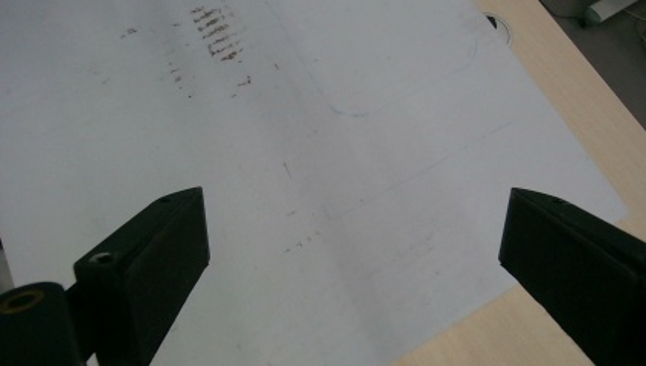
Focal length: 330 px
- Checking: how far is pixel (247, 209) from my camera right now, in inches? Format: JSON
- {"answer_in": 11.3}
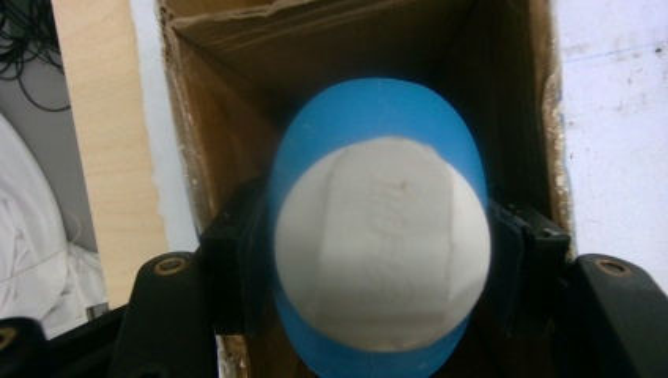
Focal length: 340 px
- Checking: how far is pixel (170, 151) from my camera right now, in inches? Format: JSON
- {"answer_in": 11.1}
